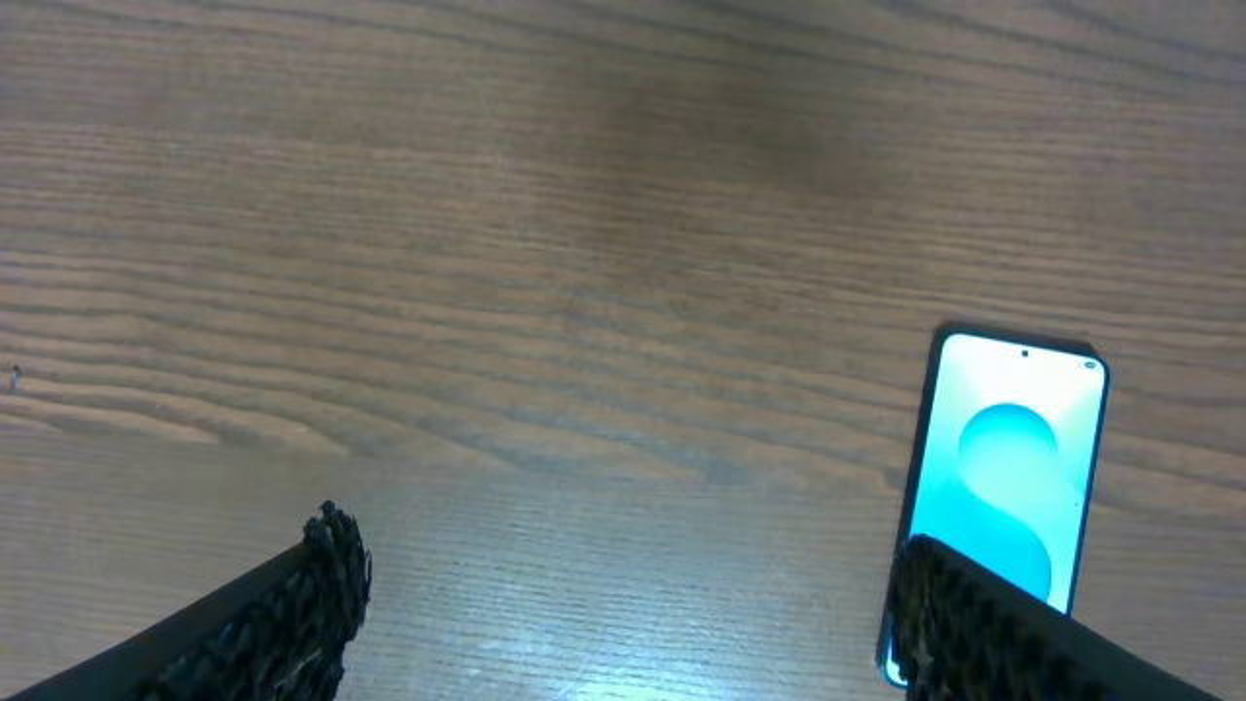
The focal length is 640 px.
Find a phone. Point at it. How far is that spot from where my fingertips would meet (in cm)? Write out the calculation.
Where the fingertips would meet: at (621, 575), depth ≈ 9.5 cm
Phone: at (1015, 396), depth ≈ 27.5 cm
Ahead = object depth − fingertip depth = 27.5 − 9.5 = 18.0 cm
Right of the fingertips ≈ 17.0 cm
Down from the fingertips ≈ -1.4 cm
Distance = √(ahead² + right² + down²) = √(18.0² + 17.0² + (-1.4)²) = 24.8 cm
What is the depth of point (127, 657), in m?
0.060
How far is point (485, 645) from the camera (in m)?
0.281
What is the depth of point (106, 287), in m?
0.288
